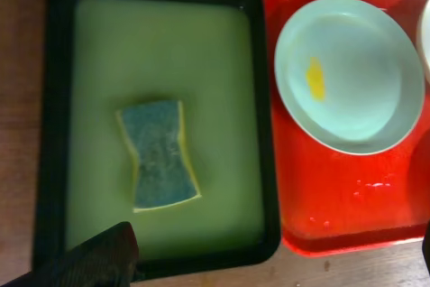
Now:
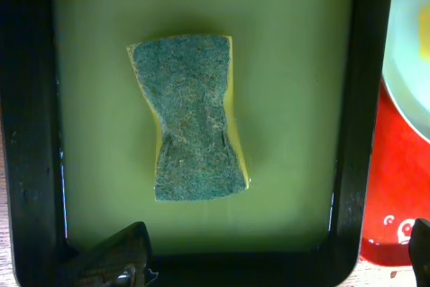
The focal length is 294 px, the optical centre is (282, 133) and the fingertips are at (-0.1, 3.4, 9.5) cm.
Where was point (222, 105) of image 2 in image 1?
[177, 140]
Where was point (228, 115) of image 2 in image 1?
[182, 147]
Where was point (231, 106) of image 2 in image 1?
[184, 142]
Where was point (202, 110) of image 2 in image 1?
[164, 144]
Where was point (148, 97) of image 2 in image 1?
[129, 140]
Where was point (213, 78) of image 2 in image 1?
[170, 125]
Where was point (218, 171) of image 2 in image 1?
[177, 182]
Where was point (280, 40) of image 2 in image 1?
[213, 101]
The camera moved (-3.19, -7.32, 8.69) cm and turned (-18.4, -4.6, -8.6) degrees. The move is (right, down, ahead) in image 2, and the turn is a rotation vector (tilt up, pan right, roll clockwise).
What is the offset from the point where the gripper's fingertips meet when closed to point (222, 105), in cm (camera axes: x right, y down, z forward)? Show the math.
In image 1: (177, 140)
Lens distortion: small
Corrected for the turn = (177, 140) rotated by (18.4, 4.6, 8.6) degrees = (206, 29)
Disparity in y = 29 − 105 = -76 px
Pixels from centre = 29 − 133 = -104 px
Depth = (focal length × move down − pixels from centre × move ahead) / disparity = (294 × (-7.32) − (-104) × 8.69) / (-76) = (-2152.08 − (-903.76)) / (-76) = -1248.32 / (-76) = 16.4 cm
Right of the camera = (x − centre x) × depth / focal length = (222 − 282) × 16.4 / 294 = -3.3 cm
Down from the camera = (y − centre y) × depth / focal length = (105 − 133) × 16.4 / 294 = -1.6 cm
From the fingertips = (right, down, depth) − fingertips = (-3.3, -1.6, 16.4) − (-0.1, 3.4, 9.5) = (-3.2, -5.0, 6.9) cm
Would the fingertips close on that exact spot? no
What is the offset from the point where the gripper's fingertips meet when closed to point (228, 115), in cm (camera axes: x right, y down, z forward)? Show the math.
In image 1: (182, 147)
Lens distortion: small
Corrected for the turn = (182, 147) rotated by (18.4, 4.6, 8.6) degrees = (210, 38)
Disparity in y = 38 − 115 = -77 px
Pixels from centre = 38 − 133 = -95 px
Depth = (focal length × move down − pixels from centre × move ahead) / disparity = (294 × (-7.32) − (-95) × 8.69) / (-77) = (-2152.08 − (-825.55)) / (-77) = -1326.53 / (-77) = 17.2 cm
Right of the camera = (x − centre x) × depth / focal length = (228 − 282) × 17.2 / 294 = -3.2 cm
Down from the camera = (y − centre y) × depth / focal length = (115 − 133) × 17.2 / 294 = -1.1 cm
From the fingertips = (right, down, depth) − fingertips = (-3.2, -1.1, 17.2) − (-0.1, 3.4, 9.5) = (-3.1, -4.5, 7.7) cm
Would the fingertips close on that exact spot? no
